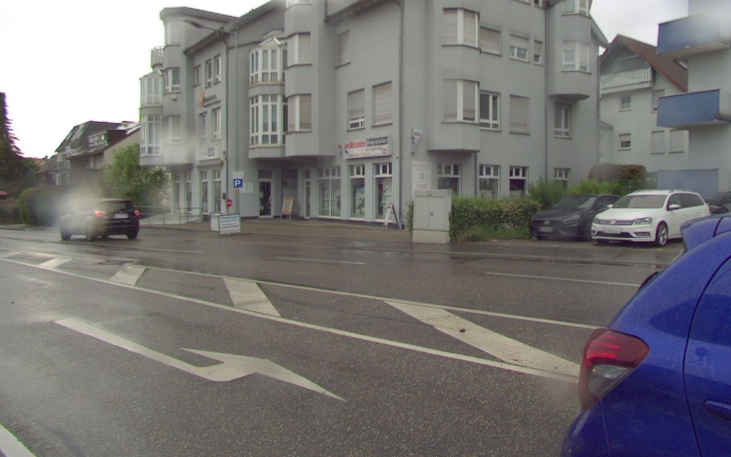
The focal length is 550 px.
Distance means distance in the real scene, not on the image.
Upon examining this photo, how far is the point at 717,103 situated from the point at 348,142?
1445 centimetres

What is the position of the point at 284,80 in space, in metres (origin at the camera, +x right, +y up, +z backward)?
(-3.90, 6.96, -26.65)

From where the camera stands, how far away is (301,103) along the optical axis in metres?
25.6

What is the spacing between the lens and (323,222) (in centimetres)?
2726

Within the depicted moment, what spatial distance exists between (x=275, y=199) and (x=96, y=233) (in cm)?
1019

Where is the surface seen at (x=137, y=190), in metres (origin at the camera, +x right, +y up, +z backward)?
(-16.75, 2.75, -41.75)

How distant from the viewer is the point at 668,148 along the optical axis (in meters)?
35.9

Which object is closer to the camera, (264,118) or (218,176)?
(264,118)

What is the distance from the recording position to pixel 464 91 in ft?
71.9

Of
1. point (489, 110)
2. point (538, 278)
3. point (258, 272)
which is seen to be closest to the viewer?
point (538, 278)

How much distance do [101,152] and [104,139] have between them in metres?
5.79

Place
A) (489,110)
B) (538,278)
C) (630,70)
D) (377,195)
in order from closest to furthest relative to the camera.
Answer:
(538,278) < (377,195) < (489,110) < (630,70)

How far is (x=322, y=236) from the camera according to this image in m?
21.0

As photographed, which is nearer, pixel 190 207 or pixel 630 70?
pixel 190 207

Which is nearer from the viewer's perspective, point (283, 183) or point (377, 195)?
point (377, 195)

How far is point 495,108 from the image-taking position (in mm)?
25291

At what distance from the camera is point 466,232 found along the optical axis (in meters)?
16.6

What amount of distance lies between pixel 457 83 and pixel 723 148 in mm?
9908

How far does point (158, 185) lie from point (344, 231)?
24466mm

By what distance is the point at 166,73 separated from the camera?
3367 centimetres

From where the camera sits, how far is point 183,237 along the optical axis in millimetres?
24607

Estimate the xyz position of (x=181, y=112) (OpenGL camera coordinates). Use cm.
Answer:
(-1078, 665, -3295)

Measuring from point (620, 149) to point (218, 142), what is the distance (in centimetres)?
2773
